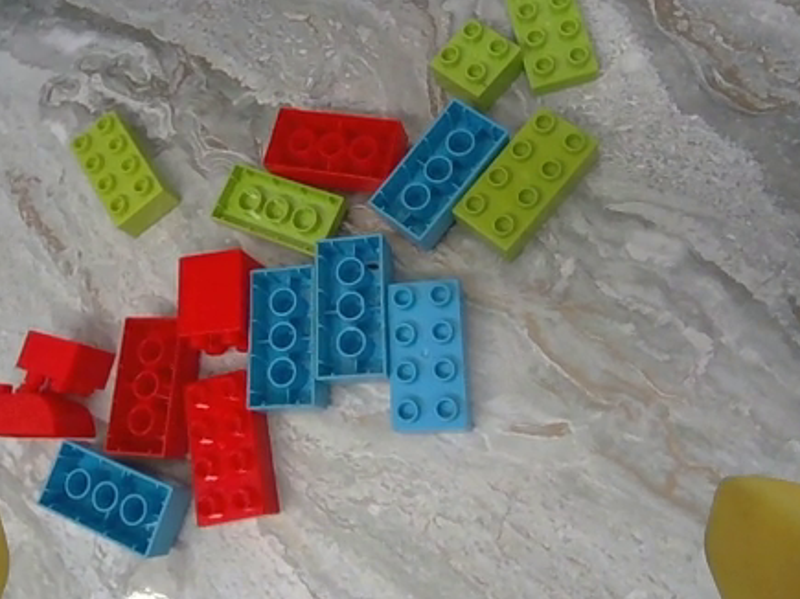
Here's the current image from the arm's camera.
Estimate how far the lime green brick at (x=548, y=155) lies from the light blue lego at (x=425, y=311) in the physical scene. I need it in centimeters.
8.8 cm
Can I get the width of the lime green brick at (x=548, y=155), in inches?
1.3 in
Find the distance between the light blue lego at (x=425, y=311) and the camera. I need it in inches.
12.2 in
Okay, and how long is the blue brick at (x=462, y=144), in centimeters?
6.5 cm
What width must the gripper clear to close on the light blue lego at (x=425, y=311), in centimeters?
3.1 cm
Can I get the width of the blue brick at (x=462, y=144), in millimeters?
31 mm
